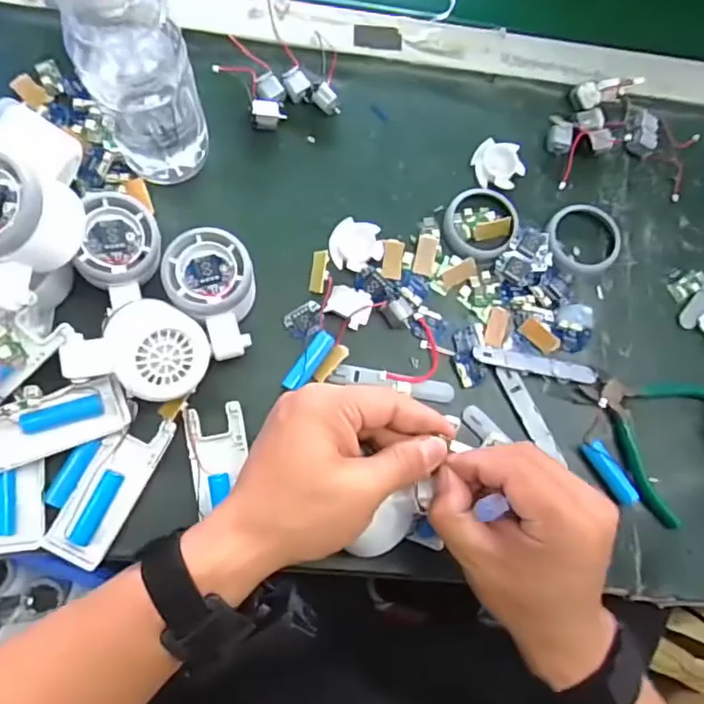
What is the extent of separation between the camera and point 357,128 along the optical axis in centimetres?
46.8

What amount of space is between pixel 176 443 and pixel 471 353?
222 millimetres

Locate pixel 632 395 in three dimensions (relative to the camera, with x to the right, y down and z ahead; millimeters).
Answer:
(212, 33, 438)

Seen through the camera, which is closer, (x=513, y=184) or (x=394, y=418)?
(x=394, y=418)

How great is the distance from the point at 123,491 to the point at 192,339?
115 mm

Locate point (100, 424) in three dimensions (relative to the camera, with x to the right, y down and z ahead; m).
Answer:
(-0.169, 0.049, 0.388)

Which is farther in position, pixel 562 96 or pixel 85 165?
pixel 562 96

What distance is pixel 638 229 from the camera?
470 mm

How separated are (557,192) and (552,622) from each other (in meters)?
0.322

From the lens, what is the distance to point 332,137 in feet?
1.526

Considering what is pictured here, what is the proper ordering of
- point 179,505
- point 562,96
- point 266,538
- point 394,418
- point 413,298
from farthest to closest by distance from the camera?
point 562,96
point 413,298
point 179,505
point 394,418
point 266,538

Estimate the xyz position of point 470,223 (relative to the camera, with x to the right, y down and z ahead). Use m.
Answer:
(0.093, -0.101, 0.455)

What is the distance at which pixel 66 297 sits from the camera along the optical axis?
0.412 metres

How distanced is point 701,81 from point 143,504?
55.0cm

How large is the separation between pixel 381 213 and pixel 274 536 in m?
0.269

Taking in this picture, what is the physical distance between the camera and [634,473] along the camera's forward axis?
426mm

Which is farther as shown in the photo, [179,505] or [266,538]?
[179,505]

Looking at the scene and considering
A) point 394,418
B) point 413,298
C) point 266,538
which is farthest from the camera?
point 413,298

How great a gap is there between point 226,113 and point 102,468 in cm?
28.1

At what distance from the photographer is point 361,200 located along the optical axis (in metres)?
0.459

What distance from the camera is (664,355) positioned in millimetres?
446

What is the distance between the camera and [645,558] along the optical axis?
41.6cm

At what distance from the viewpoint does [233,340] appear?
1.306 feet
